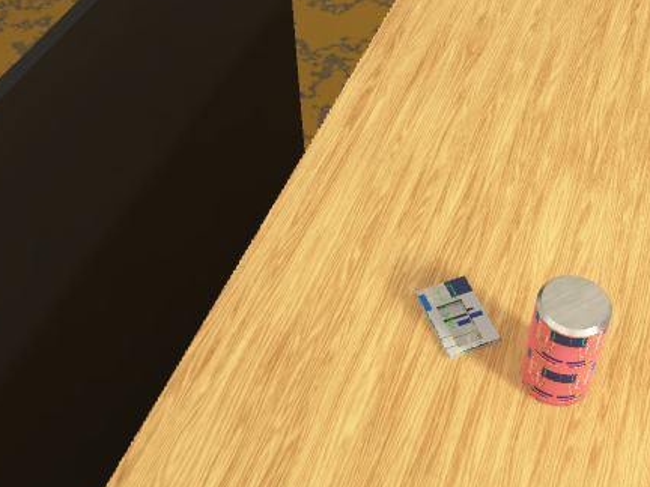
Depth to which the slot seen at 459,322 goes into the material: 0.6 cm
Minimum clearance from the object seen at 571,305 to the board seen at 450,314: 3.1 cm
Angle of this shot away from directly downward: 41 deg
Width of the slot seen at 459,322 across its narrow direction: 2.8 cm
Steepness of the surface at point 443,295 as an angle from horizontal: 1 deg
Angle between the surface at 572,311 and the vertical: 90 deg
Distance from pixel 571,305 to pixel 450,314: 17.0 cm
